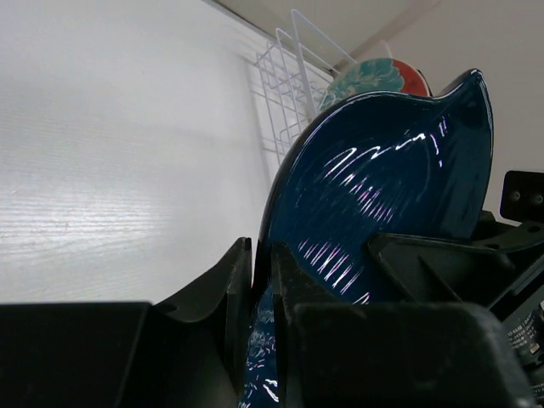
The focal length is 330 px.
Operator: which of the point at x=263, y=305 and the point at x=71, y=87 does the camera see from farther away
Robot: That's the point at x=71, y=87.
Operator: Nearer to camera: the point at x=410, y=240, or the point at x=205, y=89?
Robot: The point at x=410, y=240, by the look of it.
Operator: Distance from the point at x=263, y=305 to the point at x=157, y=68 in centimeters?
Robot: 39.3 centimetres
